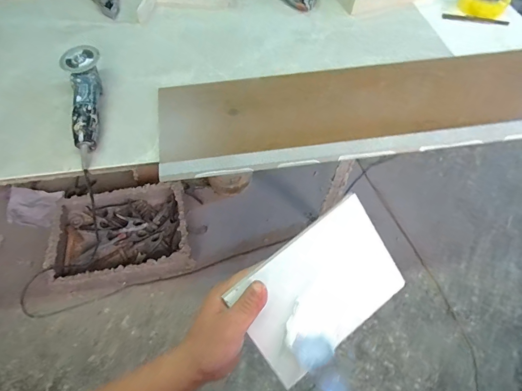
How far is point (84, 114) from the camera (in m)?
0.786
